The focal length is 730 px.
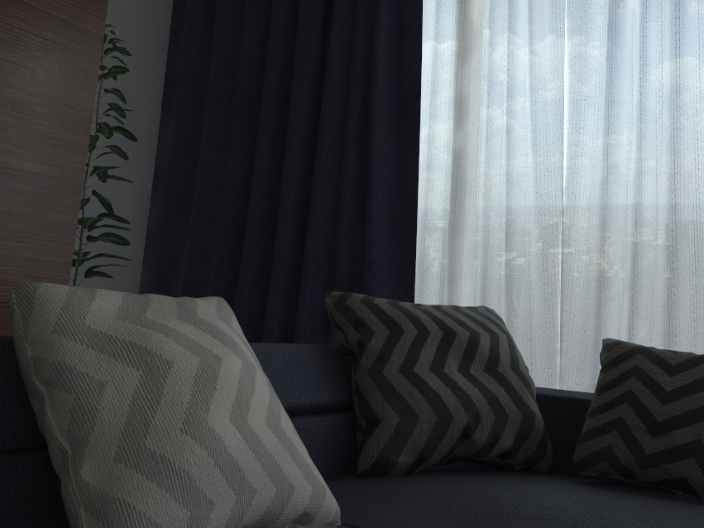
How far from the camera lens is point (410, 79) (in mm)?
3103

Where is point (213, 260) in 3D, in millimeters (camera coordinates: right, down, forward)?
(-680, -21, 3617)

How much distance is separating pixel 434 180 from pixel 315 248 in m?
0.61

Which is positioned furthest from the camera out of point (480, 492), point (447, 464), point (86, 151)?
point (86, 151)

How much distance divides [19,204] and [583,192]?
1938 mm

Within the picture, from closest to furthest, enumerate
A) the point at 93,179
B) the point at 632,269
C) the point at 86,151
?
the point at 86,151 → the point at 632,269 → the point at 93,179

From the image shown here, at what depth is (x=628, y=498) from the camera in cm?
159

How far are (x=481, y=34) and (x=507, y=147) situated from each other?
1.88 ft

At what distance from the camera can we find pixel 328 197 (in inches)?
129

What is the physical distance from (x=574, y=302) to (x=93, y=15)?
196cm

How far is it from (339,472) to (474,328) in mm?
521

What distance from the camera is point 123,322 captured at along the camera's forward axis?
1150mm

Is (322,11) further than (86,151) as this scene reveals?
Yes

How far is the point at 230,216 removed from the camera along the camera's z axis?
3559 mm

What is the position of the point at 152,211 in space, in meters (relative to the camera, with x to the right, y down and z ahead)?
(-1.05, -0.28, 3.88)

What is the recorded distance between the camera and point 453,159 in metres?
2.97

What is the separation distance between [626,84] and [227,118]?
1.96m

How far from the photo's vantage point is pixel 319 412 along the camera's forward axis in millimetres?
1841

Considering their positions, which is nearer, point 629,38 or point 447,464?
point 447,464

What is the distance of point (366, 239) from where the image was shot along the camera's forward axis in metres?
3.12

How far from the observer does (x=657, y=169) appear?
8.57 feet

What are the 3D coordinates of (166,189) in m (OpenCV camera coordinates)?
(-0.97, -0.39, 3.82)

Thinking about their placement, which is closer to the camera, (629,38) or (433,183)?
(629,38)
